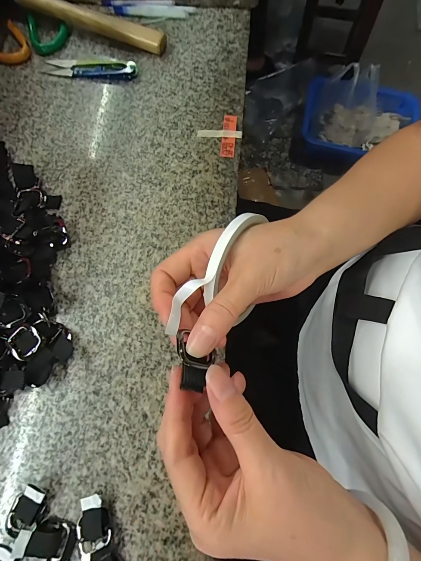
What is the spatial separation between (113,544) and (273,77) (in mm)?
1374

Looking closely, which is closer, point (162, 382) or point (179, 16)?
point (162, 382)

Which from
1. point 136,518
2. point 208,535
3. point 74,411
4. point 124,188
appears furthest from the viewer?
point 124,188

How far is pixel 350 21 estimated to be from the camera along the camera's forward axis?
1.238 meters

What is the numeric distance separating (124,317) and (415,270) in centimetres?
25.7

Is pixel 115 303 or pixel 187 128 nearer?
pixel 115 303

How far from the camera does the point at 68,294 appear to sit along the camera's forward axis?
274 millimetres

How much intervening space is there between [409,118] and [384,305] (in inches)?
51.36

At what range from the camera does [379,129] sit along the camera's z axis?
1162 mm

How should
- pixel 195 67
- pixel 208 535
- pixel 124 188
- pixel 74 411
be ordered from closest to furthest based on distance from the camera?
pixel 208 535, pixel 74 411, pixel 124 188, pixel 195 67

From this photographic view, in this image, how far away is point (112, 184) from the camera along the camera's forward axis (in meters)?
0.310

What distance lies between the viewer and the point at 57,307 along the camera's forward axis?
10.68 inches

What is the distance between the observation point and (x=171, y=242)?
289mm

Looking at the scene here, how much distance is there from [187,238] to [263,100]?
1201 millimetres

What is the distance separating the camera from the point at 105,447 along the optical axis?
234 mm

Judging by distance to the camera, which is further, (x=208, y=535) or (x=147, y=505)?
(x=147, y=505)

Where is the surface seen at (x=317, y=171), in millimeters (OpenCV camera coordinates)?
(439, -451, 1188)

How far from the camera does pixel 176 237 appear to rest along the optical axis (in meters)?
0.291

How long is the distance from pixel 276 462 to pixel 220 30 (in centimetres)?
48.3

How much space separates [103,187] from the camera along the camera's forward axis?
31.0cm

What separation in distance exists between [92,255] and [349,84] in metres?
1.213

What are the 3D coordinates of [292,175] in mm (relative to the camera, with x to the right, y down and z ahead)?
(339, -431, 1185)

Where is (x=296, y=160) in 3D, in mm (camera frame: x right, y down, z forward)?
(360, -500, 1202)
